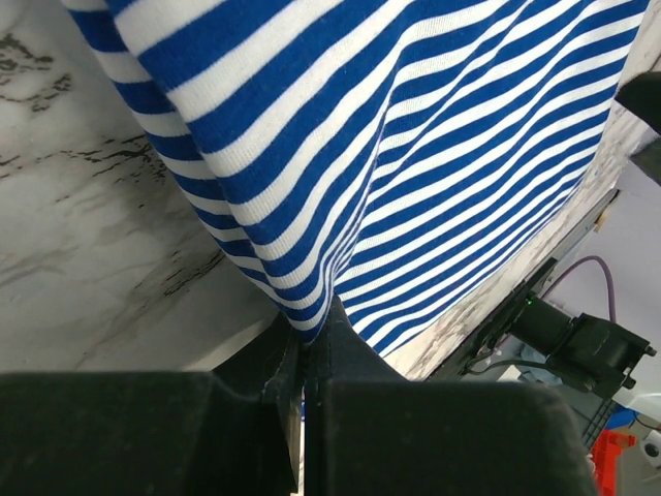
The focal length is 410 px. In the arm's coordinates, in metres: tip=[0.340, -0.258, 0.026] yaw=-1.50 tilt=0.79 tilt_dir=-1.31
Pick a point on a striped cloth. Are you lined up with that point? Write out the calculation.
Striped cloth: at (368, 150)
Where the gripper would land if lowered straight down: (300, 291)
Offset right in the image ≈ 0.004 m
Offset up in the image ≈ 0.067 m
Image right, in the arm's axes = (cos(yaw), sin(yaw)) = (cos(-1.50), sin(-1.50)) = (0.071, -0.997)
Image up, in the arm's axes = (-sin(yaw), cos(yaw)) = (0.997, 0.071)
Move = offset right × image right + offset up × image up = 0.004 × (0.071, -0.997) + 0.067 × (0.997, 0.071) = (0.067, 0.001) m
Goal = tip + move = (0.340, -0.258) + (0.067, 0.001) = (0.407, -0.257) m
Distance to move = √(0.067² + 0.001²) = 0.067 m
Lined up (within 0.02 m)? 0.067 ≥ 0.02, so no
